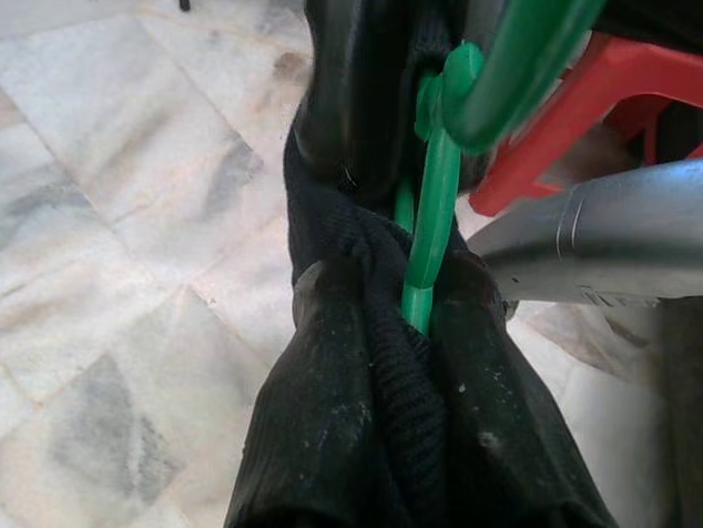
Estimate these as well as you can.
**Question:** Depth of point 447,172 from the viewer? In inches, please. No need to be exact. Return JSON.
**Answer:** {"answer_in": 3}

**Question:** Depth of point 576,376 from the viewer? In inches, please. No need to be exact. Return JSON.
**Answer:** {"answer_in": 34}

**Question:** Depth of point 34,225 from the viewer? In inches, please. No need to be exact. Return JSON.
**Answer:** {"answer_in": 32}

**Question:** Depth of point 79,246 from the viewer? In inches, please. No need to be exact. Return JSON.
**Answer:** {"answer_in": 32}

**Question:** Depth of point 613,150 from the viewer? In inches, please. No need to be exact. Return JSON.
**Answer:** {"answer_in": 38}

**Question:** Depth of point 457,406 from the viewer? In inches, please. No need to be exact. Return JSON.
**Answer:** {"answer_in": 2}

